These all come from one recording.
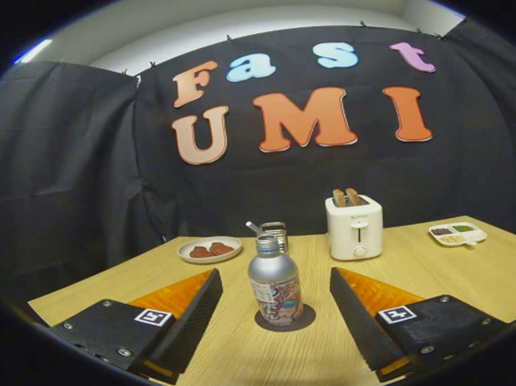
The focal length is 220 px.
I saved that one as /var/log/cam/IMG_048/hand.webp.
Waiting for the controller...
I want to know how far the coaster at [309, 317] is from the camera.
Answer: 0.312 m
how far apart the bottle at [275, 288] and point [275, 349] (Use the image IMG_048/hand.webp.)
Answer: 0.120 m
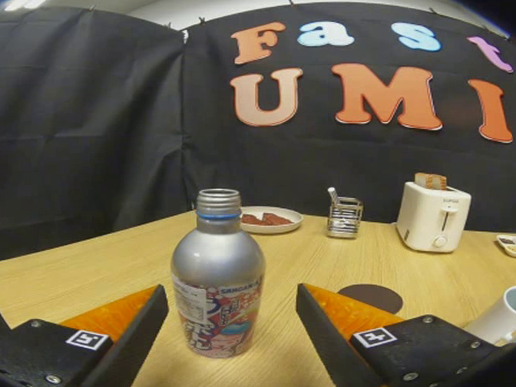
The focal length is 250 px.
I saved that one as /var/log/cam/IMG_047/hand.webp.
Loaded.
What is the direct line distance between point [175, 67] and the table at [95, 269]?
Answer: 1.323 m
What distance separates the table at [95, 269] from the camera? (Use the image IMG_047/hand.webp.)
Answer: 0.356 m
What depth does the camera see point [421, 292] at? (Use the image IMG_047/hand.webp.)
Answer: 0.312 m
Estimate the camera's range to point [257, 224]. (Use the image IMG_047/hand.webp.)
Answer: 0.689 m
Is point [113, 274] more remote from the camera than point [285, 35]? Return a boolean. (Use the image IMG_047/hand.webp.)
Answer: false
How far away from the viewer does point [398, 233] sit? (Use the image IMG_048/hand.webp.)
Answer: 0.587 m
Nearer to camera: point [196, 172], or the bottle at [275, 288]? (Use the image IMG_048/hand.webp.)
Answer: the bottle at [275, 288]
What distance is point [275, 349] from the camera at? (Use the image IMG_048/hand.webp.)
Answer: 0.246 m
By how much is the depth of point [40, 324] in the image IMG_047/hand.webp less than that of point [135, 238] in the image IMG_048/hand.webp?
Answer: 1.107 m
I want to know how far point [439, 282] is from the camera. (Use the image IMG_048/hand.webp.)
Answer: 0.279 m
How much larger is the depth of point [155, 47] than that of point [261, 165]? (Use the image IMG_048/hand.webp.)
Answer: 0.171 m
